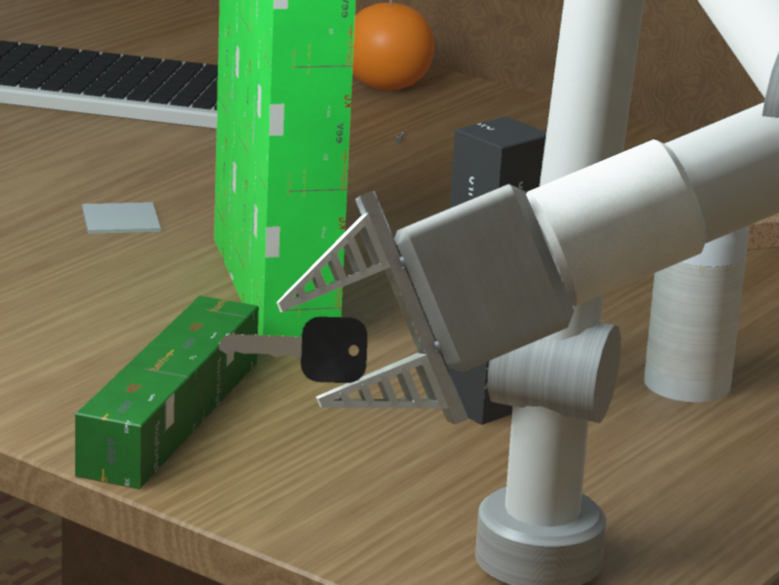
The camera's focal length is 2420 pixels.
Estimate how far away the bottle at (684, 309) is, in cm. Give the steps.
Physical size ≈ 5.6 cm
Edge pixels: (651, 306), (738, 316)
Apparent size = sqrt((738 - 651)^2 + (316 - 306)^2) = 88 px
Depth = focal length * physical size / apparent size = 2420 * 5.6 / 88 = 154.0 cm
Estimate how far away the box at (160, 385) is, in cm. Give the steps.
Physical size ≈ 5.8 cm
Edge pixels: (132, 359), (200, 422)
Apparent size = sqrt((200 - 132)^2 + (422 - 359)^2) = 93 px
Depth = focal length * physical size / apparent size = 2420 * 5.8 / 93 = 150.9 cm
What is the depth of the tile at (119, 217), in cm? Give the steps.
Physical size ≈ 5.3 cm
Edge pixels: (85, 218), (156, 216)
Apparent size = sqrt((156 - 85)^2 + (218 - 216)^2) = 71 px
Depth = focal length * physical size / apparent size = 2420 * 5.3 / 71 = 180.6 cm
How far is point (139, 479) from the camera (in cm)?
141.5
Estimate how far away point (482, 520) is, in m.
1.34
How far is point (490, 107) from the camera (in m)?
2.10
